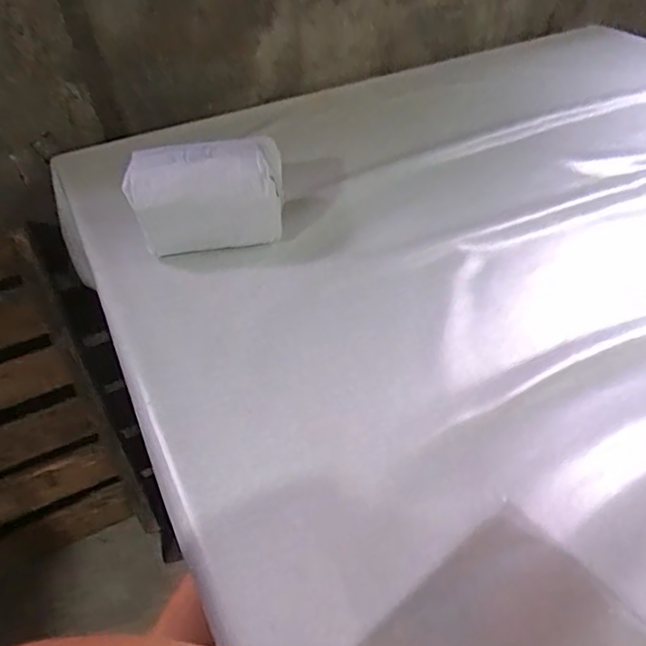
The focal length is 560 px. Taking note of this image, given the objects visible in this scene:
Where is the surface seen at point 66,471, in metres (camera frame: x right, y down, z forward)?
(-0.540, 0.312, 1.169)

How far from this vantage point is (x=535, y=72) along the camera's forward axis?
3.342 feet

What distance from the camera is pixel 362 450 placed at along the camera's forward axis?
48.3 cm

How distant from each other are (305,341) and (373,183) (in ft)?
1.019

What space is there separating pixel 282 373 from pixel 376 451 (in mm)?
125

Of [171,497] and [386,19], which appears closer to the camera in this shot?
[171,497]

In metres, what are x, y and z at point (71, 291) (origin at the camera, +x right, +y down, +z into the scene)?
(-0.514, -0.064, 1.133)

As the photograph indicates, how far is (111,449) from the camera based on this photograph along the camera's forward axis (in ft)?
3.898

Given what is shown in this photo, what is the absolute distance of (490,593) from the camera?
0.398 meters

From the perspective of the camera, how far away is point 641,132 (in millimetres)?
883

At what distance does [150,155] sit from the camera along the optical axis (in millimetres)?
644

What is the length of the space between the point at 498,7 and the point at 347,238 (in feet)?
2.725

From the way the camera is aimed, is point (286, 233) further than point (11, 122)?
No

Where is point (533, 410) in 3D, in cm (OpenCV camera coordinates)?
(19.5, 8.1, 51.6)

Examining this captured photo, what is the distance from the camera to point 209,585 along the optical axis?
0.413 m

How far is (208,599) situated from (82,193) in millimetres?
690

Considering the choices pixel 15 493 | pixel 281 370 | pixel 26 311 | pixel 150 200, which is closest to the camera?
pixel 281 370

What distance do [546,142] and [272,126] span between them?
0.435 meters

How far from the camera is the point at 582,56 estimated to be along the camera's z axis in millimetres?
1072

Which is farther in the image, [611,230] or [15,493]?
[15,493]

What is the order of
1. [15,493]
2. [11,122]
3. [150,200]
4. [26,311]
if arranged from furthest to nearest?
[15,493]
[26,311]
[11,122]
[150,200]

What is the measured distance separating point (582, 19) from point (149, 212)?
45.81 inches

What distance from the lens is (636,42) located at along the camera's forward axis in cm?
110.8
